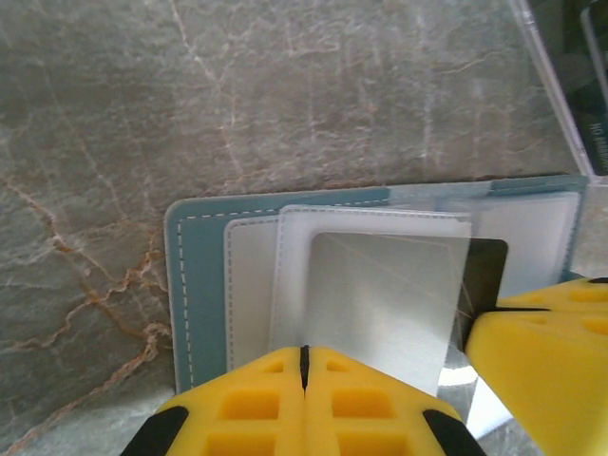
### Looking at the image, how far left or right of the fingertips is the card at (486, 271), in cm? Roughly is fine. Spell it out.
Five centimetres to the right.

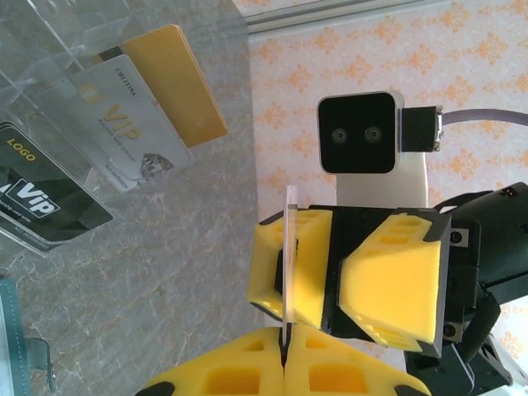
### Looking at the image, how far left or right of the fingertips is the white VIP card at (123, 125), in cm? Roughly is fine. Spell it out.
Ten centimetres to the left.

